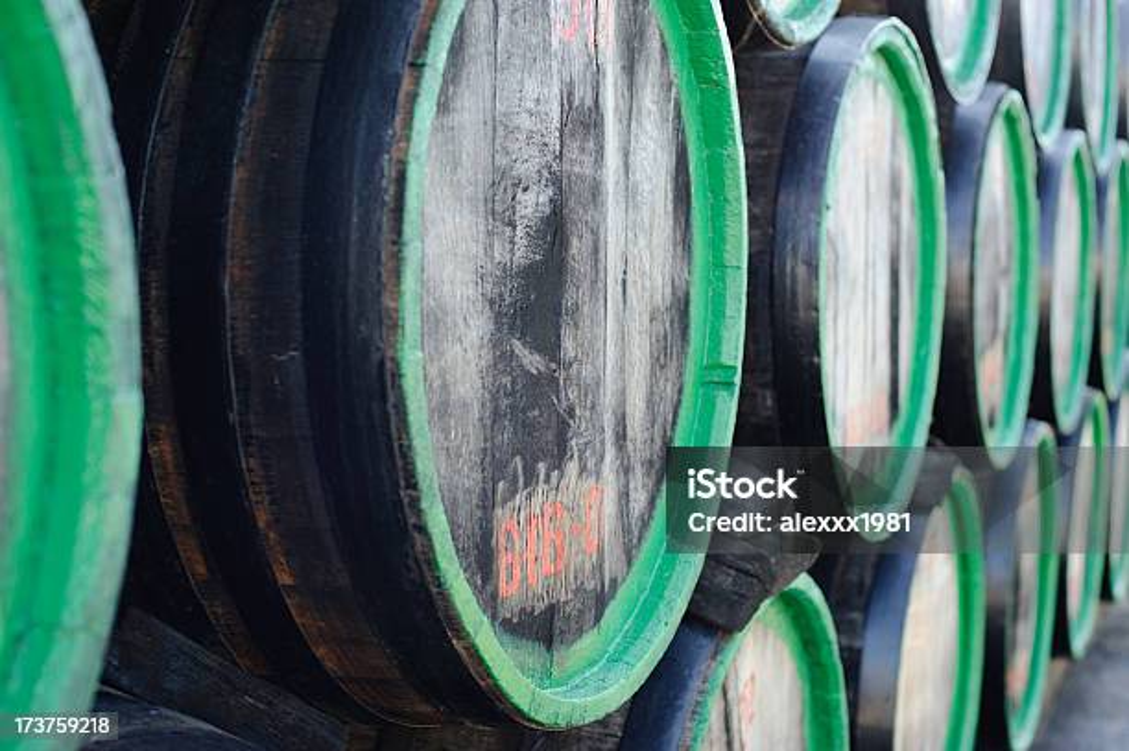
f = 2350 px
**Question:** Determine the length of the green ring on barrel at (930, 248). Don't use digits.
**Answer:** sixty centimetres

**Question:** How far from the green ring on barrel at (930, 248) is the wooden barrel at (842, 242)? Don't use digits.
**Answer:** thirty-seven centimetres

